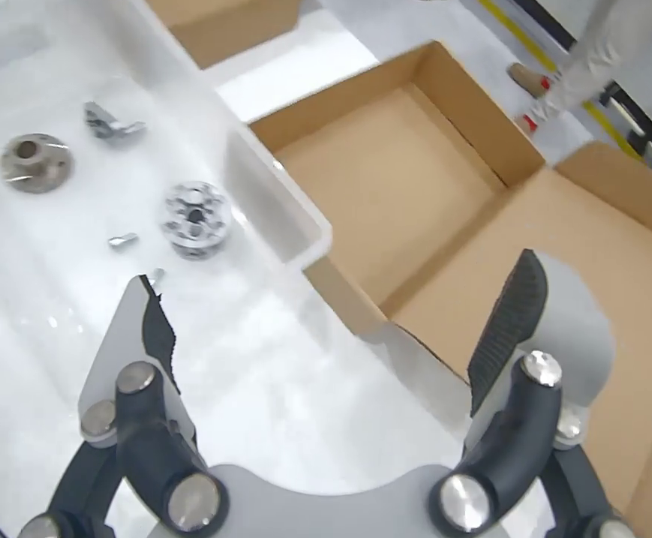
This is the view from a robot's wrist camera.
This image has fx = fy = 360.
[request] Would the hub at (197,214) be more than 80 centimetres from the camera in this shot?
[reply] No.
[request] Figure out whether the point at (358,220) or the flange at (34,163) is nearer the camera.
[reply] flange at (34,163)
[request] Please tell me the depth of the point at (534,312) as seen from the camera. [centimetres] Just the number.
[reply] 8.3
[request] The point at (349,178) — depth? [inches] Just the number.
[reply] 16.2
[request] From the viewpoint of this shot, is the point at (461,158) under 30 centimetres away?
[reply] No.
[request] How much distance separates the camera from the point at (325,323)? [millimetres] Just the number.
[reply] 354
